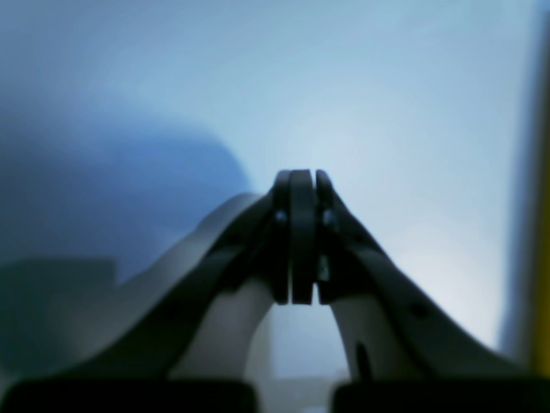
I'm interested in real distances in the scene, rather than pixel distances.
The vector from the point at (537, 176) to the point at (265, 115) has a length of 154 millimeters.
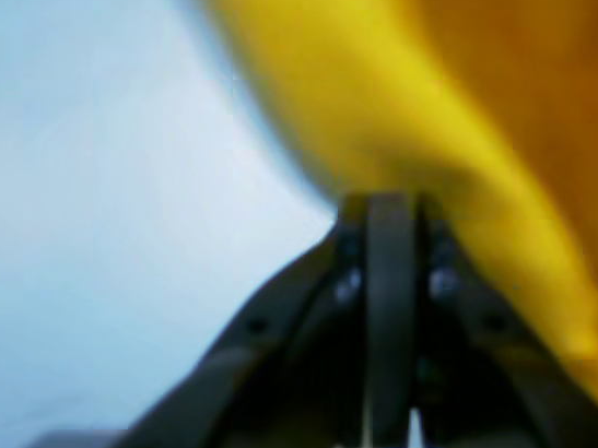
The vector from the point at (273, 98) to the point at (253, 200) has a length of 22 millimeters.
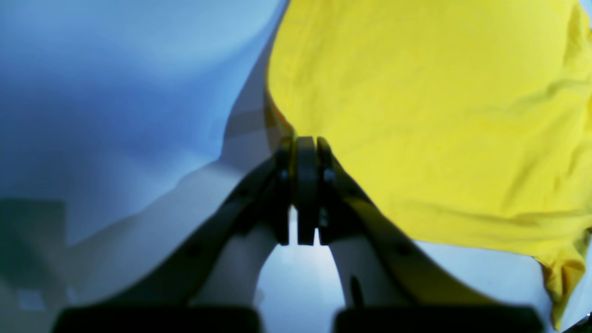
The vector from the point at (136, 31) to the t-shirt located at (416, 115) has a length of 212 millimeters.
